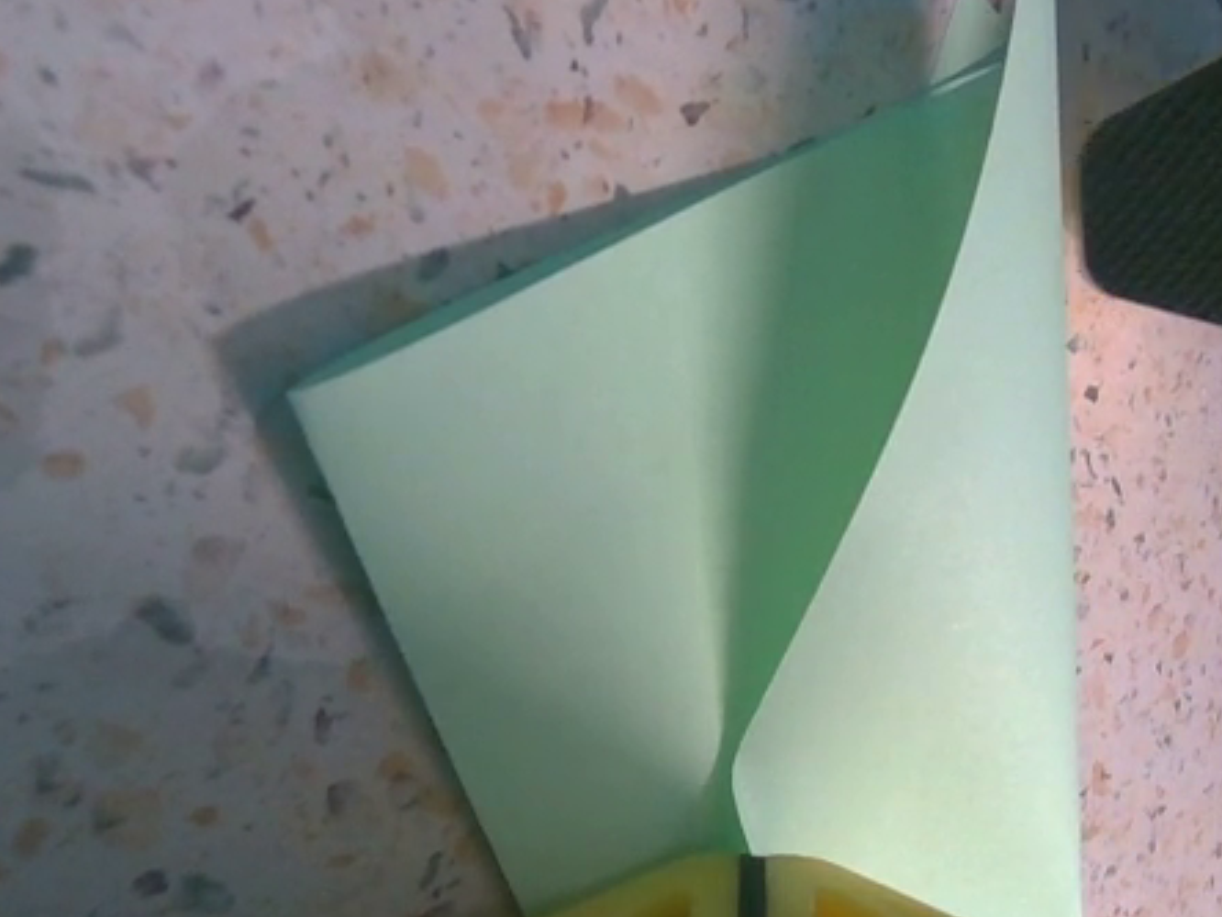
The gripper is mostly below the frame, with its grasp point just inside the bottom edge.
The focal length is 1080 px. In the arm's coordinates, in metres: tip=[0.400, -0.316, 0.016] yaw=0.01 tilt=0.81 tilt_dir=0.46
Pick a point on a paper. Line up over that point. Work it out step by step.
Paper: pixel (705, 505)
Going straight down, the gripper lands at: (722, 895)
Offset right in the picture: about -0.006 m
Offset up in the picture: about 0.036 m
Picture right, in the arm's axes = (cos(yaw), sin(yaw)) = (cos(0.01), sin(0.01)) = (1.000, 0.010)
Picture up, in the arm's axes = (-sin(yaw), cos(yaw)) = (-0.010, 1.000)
Move = offset right * picture right + offset up * picture up = -0.006 * (1.000, 0.010) + 0.036 * (-0.010, 1.000) = (-0.006, 0.036) m
New position = tip + move = (0.400, -0.316) + (-0.006, 0.036) = (0.394, -0.280) m
Distance to move = sqrt((-0.006)^2 + 0.036^2) = 0.036 m
Already lined up (within 0.02 m)? 0.036 >= 0.02, so no
